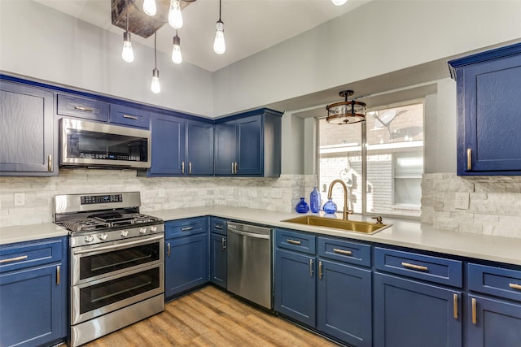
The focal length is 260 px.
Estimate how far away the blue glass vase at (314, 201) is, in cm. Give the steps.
Edges: (315, 187), (315, 213)
Real size ≈ 31.4 cm
Apparent size = 213 - 187 = 26 px
Distance from the camera = focal length · real size / apparent size = 260 · 31.4 / 26 = 314.0 cm
